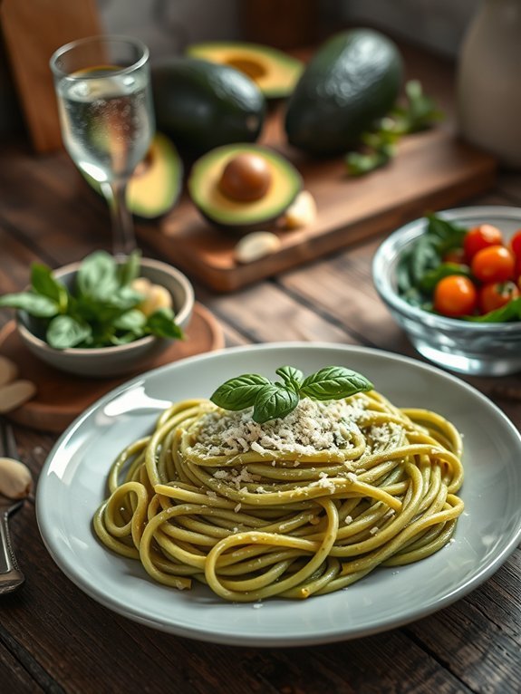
Question: The whole dark green avocado at 343,91 further away than the grated cheese at 281,432? Answer in JSON.
Answer: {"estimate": true}

Question: How far away does the pasta on plate at 284,496 sit from the point where this was shot? Measure in m. A rough figure will do. Answer in JSON.
Answer: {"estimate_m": 0.75}

Question: Determine the distance from the pasta on plate at 284,496 to the grated cheese at 281,432. Measure in m. A rough figure will do. Answer in JSON.
Answer: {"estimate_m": 0.03}

Question: Which has more distance from the camera: the spot at 124,244 or the spot at 490,297? Answer in JSON.
Answer: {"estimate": "spot at 124,244"}

Question: Let me know the depth of the small ceramic bowl at 118,352. Measure in m. A rough figure will do. Answer in JSON.
Answer: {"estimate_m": 0.91}

Question: is the spot at 323,383 further away than 0.5 metres from cam
Answer in JSON.
Answer: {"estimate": true}

